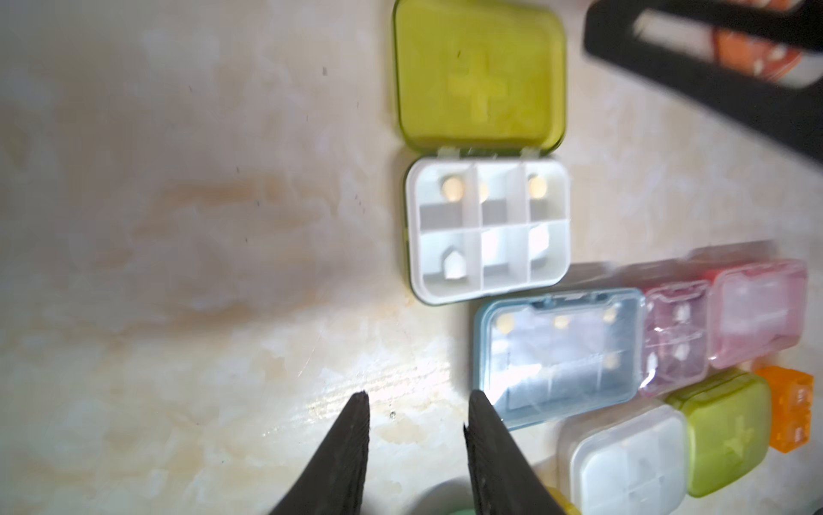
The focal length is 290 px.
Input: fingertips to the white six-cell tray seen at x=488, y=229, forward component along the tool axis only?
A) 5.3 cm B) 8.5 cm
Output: B)
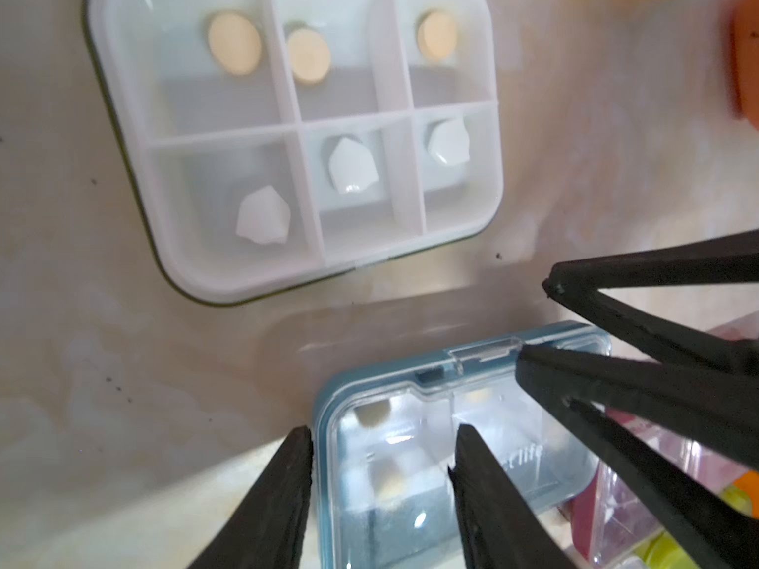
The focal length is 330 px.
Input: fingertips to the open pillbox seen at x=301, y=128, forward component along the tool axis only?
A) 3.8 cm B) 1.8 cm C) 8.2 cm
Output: B)
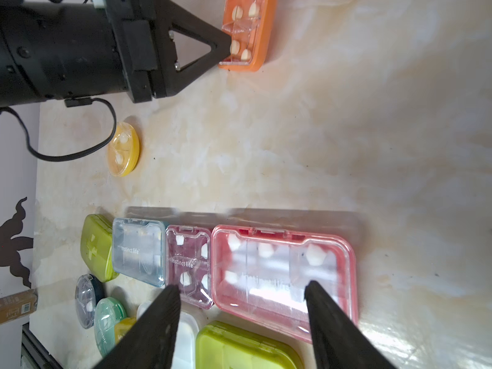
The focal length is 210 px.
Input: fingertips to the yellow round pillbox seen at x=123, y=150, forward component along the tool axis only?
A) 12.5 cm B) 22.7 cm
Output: B)
